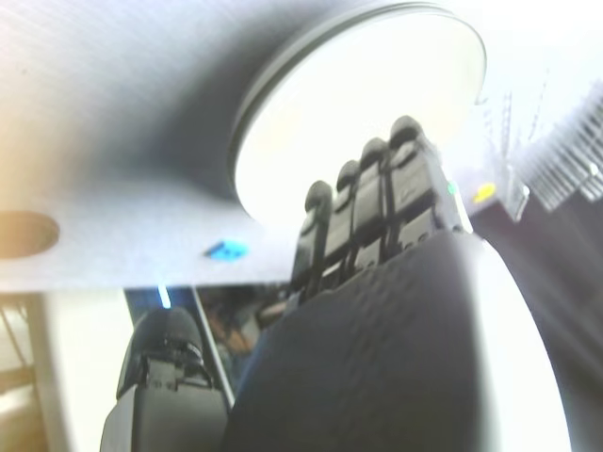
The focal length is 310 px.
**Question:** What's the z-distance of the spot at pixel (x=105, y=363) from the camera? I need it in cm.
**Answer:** 48.7 centimetres.

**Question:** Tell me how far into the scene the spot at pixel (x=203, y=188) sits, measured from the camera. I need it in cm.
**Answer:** 23.8 centimetres.

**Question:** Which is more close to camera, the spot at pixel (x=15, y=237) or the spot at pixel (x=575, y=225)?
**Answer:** The spot at pixel (x=15, y=237).

